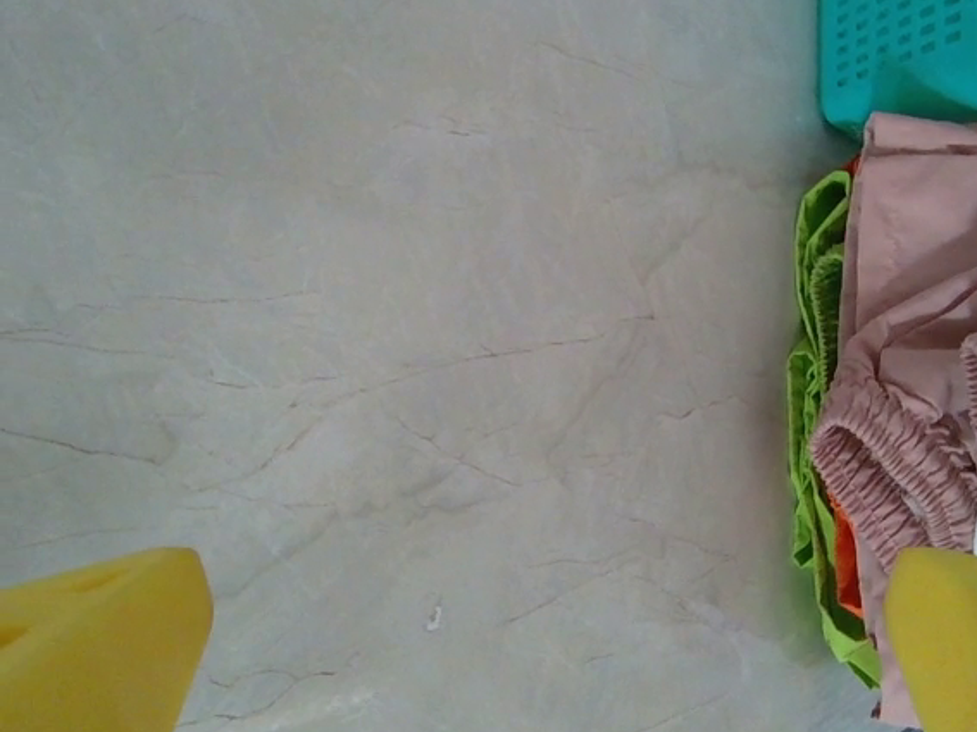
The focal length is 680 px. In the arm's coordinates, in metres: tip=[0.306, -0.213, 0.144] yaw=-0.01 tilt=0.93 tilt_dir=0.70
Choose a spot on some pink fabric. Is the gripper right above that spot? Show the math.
Pink fabric: at (962, 412)
Going straight down, the gripper lands at: (212, 495)
Error right in the picture ≈ 0.288 m
Error up in the picture ≈ 0.016 m
Picture right, in the arm's axes = (cos(yaw), sin(yaw)) = (cos(-0.01), sin(-0.01)) = (1.000, -0.010)
Picture up, in the arm's axes = (-sin(yaw), cos(yaw)) = (0.010, 1.000)
Move = error right · picture right + error up · picture up = 0.288 · (1.000, -0.010) + 0.016 · (0.010, 1.000) = (0.288, 0.013) m
Goal = tip + move = (0.306, -0.213) + (0.288, 0.013) = (0.594, -0.200) m
Distance to move = √(0.288² + 0.013²) = 0.288 m
Lined up (within 0.02 m)? 0.288 ≥ 0.02, so no
